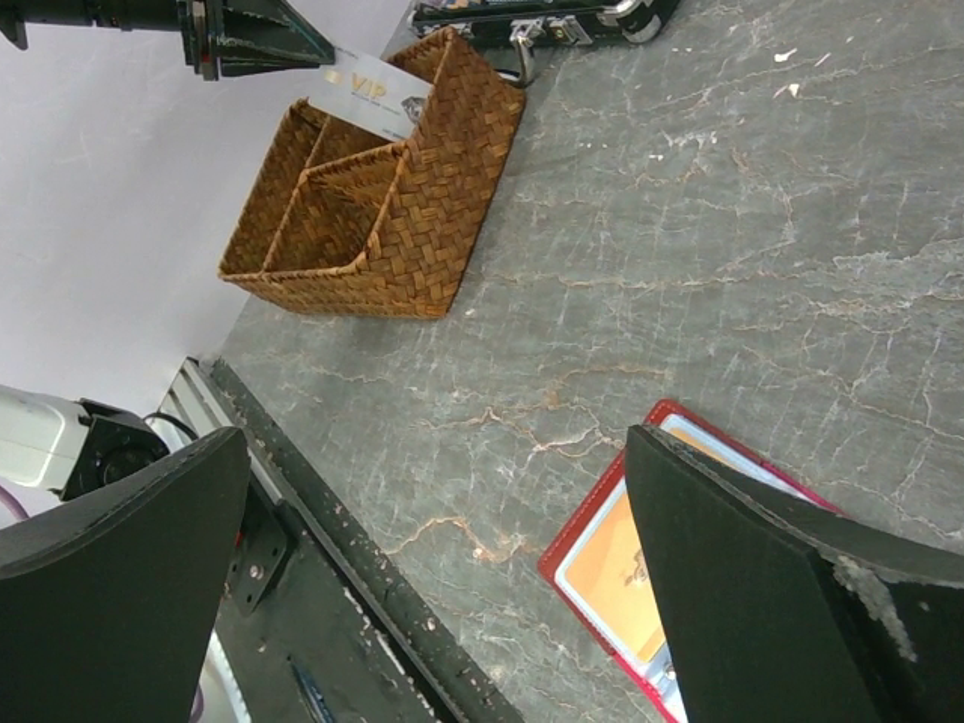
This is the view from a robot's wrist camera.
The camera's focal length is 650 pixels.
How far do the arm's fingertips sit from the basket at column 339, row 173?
41 cm
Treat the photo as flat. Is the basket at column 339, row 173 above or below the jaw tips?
above
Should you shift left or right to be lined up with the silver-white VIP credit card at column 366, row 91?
left
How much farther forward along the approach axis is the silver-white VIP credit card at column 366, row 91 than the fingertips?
37 cm
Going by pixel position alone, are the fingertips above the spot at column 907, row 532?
yes
